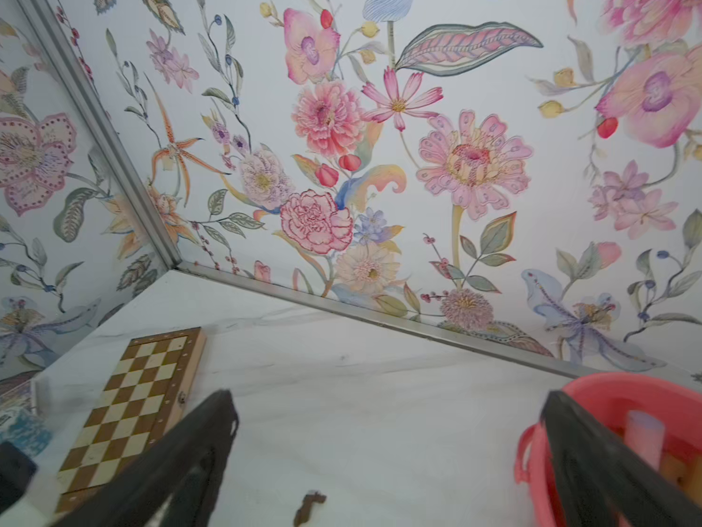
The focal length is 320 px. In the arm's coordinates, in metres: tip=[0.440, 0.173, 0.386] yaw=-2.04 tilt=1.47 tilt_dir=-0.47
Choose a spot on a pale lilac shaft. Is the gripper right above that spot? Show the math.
Pale lilac shaft: pixel (647, 439)
Spot straight below the gripper: below the picture
Error right in the picture: about 0.207 m
Error up in the picture: about 0.086 m
Picture right, in the arm's axes = (cos(yaw), sin(yaw)) = (cos(-2.04), sin(-2.04)) = (-0.452, -0.892)
Picture up, in the arm's axes = (-sin(yaw), cos(yaw)) = (0.892, -0.452)
Move = error right * picture right + error up * picture up = 0.207 * (-0.452, -0.892) + 0.086 * (0.892, -0.452) = (-0.017, -0.224) m
Goal = tip + move = (0.440, 0.173) + (-0.017, -0.224) = (0.423, -0.051) m
Distance to move = sqrt((-0.017)^2 + (-0.224)^2) = 0.225 m
Lined up (within 0.02 m)? 0.225 >= 0.02, so no
